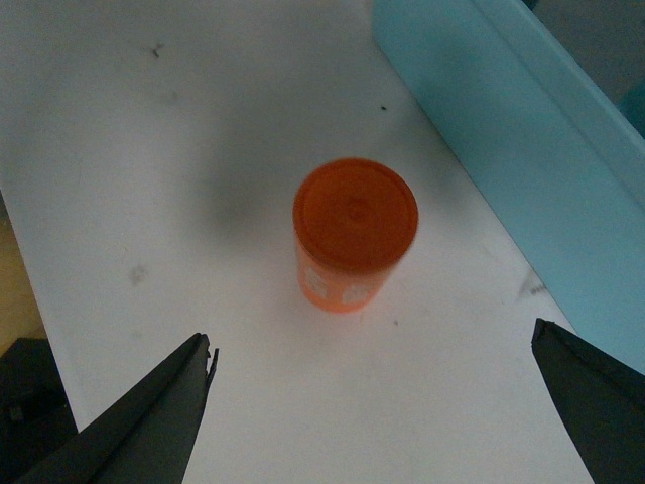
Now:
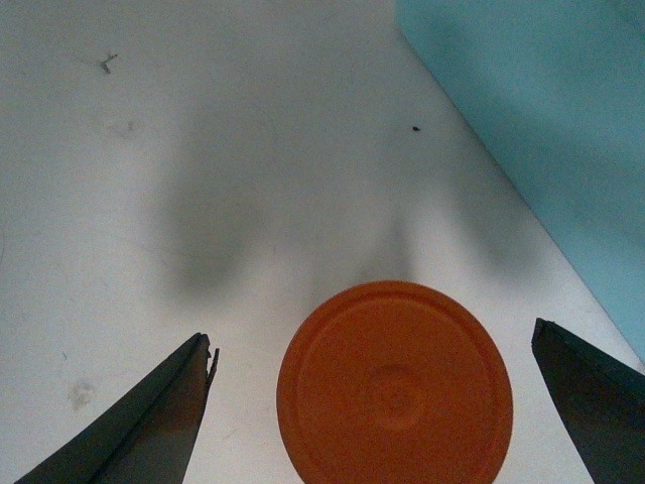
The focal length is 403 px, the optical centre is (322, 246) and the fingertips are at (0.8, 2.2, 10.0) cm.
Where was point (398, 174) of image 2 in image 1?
[369, 139]
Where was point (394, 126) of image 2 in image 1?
[368, 106]
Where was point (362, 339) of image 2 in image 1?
[342, 185]
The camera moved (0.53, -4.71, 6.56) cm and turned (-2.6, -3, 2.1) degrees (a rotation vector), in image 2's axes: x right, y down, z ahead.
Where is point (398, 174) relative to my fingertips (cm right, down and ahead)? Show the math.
Same point in image 1: (369, 139)
Lens distortion: small
Without the rotation = (369, 139) rotated by (2.6, 3, -2.1) degrees = (387, 116)
Disparity in y = 116 - 174 = -58 px
Pixels from centre = 116 - 246 = -130 px
Depth = (focal length * move down - pixels from centre * move ahead) / disparity = (403 * (-4.71) - (-130) * 6.56) / (-58) = (-1898.13 - (-852.8)) / (-58) = -1045.33 / (-58) = 18.0 cm
Right of the camera = (x - centre x) * depth / focal length = (398 - 322) * 18.0 / 403 = 3.4 cm
Down from the camera = (y - centre y) * depth / focal length = (174 - 246) * 18.0 / 403 = -3.2 cm
From the fingertips = (right, down, depth) - fingertips = (3.4, -3.2, 18.0) - (0.8, 2.2, 10.0) = (2.6, -5.4, 8.0) cm
Between the fingers? no
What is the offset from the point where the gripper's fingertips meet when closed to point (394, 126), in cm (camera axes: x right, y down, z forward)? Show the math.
Same point in image 1: (368, 106)
Lens distortion: small
Without the rotation = (368, 106) rotated by (2.6, 3, -2.1) degrees = (385, 82)
Disparity in y = 82 - 126 = -44 px
Pixels from centre = 82 - 246 = -164 px
Depth = (focal length * move down - pixels from centre * move ahead) / disparity = (403 * (-4.71) - (-164) * 6.56) / (-44) = (-1898.13 - (-1075.84)) / (-44) = -822.29 / (-44) = 18.7 cm
Right of the camera = (x - centre x) * depth / focal length = (394 - 322) * 18.7 / 403 = 3.3 cm
Down from the camera = (y - centre y) * depth / focal length = (126 - 246) * 18.7 / 403 = -5.6 cm
From the fingertips = (right, down, depth) - fingertips = (3.3, -5.6, 18.7) - (0.8, 2.2, 10.0) = (2.5, -7.8, 8.7) cm
Between the fingers? no
